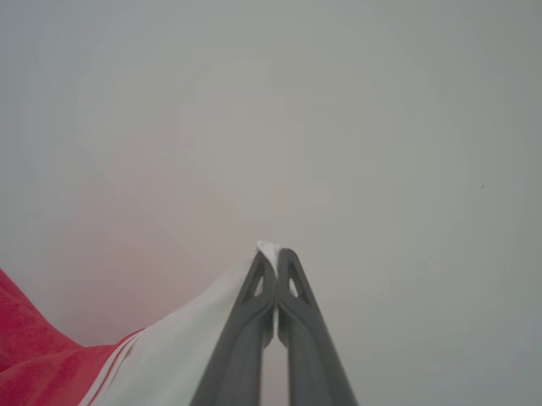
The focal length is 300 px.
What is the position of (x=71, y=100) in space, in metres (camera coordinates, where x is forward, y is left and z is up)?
(0.377, 0.253, 0.130)

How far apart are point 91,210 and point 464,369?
18.38 inches

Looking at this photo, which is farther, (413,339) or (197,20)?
(197,20)

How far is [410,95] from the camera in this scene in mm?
311

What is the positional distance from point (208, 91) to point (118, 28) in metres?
0.148

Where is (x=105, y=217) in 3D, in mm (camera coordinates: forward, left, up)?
(406, 223, -20)

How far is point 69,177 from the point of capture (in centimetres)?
40.2

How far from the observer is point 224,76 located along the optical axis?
14.01 inches

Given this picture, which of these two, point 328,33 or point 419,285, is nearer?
point 419,285

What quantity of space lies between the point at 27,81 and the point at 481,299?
0.575 m

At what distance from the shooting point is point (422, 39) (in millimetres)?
309

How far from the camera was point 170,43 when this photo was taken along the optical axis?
1.205 ft

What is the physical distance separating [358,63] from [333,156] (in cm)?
10.5

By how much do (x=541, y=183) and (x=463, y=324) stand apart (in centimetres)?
15.5

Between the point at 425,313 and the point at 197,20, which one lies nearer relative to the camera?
the point at 425,313

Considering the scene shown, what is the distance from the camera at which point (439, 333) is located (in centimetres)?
27.3

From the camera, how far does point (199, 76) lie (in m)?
0.361

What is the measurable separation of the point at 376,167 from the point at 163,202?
0.845ft

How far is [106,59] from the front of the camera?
0.376 m

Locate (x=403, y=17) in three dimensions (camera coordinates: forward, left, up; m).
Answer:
(0.314, -0.140, 0.196)

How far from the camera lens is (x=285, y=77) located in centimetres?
34.2
